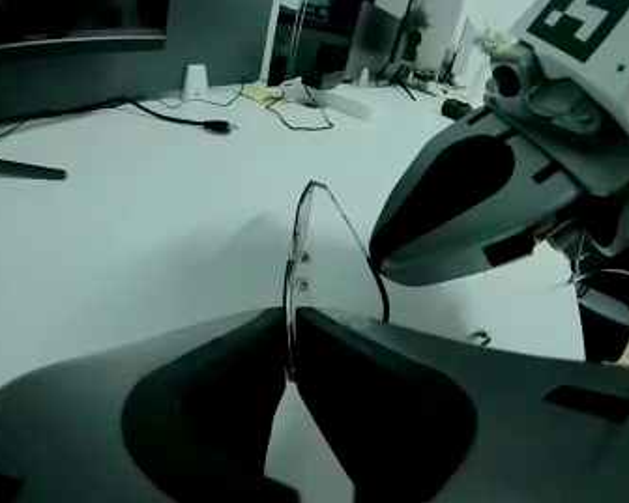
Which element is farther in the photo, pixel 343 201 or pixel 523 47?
pixel 343 201

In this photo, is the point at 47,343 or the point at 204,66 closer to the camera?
the point at 47,343

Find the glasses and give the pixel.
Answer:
(300, 251)

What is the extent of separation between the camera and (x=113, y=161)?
0.24 metres

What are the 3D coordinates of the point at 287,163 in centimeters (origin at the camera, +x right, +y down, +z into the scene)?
(-3.2, -10.4, 32.2)

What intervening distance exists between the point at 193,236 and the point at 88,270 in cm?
8.0

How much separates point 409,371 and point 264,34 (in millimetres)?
582

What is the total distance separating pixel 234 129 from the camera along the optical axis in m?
0.35

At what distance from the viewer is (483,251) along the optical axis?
0.424 ft

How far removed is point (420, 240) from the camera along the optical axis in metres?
0.15

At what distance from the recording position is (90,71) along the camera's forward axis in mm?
252

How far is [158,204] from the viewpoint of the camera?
21.9 centimetres

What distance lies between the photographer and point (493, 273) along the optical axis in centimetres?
26.3

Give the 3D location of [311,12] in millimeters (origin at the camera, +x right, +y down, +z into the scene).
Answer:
(8, -1045, 956)

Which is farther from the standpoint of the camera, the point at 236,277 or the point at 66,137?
the point at 66,137

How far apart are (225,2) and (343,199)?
377mm

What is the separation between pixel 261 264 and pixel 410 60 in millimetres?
968

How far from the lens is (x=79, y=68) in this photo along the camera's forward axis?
237mm
